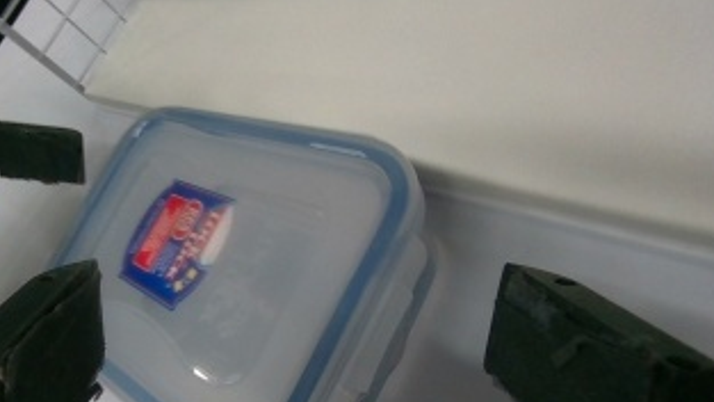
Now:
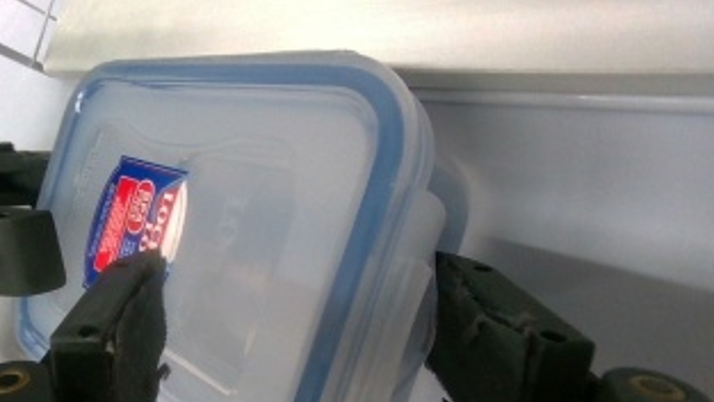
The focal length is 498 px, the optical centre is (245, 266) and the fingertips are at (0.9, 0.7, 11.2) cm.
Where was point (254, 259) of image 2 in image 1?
[284, 274]
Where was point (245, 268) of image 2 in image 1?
[275, 279]
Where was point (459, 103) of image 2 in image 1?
[437, 194]
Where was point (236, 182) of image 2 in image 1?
[278, 217]
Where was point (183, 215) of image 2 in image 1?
[226, 231]
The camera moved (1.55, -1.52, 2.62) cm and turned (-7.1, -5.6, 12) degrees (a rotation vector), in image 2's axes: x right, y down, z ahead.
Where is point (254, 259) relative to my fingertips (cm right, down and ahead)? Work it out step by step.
Match in image 1: (284, 274)
Lens distortion: small
Corrected for the turn = (284, 274) rotated by (7.1, 5.6, -12) degrees = (328, 199)
Parallax in x = 328 - 254 = 74 px
Pixels from centre = 328 - 245 = 83 px
Depth = (focal length × move right - pixels from centre × move ahead) / parallax = (498 × 1.55 - 83 × 2.62) / 74 = (771.9 - 217.46) / 74 = 554.44 / 74 = 7.5 cm
Right of the camera = (x - centre x) × depth / focal length = (254 - 245) × 7.5 / 498 = 0.1 cm
Down from the camera = (y - centre y) × depth / focal length = (259 - 266) × 7.5 / 498 = -0.1 cm
Offset = (right, down, depth) - fingertips = (0.1, -0.1, 7.5) - (0.9, 0.7, 11.2) = (-0.8, -0.8, -3.7) cm
Would the fingertips close on that exact spot? no
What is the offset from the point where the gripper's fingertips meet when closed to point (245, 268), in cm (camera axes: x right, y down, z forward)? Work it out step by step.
Match in image 1: (275, 279)
Lens distortion: small
Corrected for the turn = (275, 279) rotated by (7.1, 5.6, -12) degrees = (320, 206)
Parallax in x = 320 - 245 = 75 px
Pixels from centre = 320 - 245 = 75 px
Depth = (focal length × move right - pixels from centre × move ahead) / parallax = (498 × 1.55 - 75 × 2.62) / 75 = (771.9 - 196.5) / 75 = 575.4 / 75 = 7.7 cm
Right of the camera = (x - centre x) × depth / focal length = (245 - 245) × 7.7 / 498 = 0.0 cm
Down from the camera = (y - centre y) × depth / focal length = (268 - 266) × 7.7 / 498 = 0.0 cm
Offset = (right, down, depth) - fingertips = (0.0, 0.0, 7.7) - (0.9, 0.7, 11.2) = (-0.9, -0.7, -3.5) cm
Would the fingertips close on that exact spot? maybe
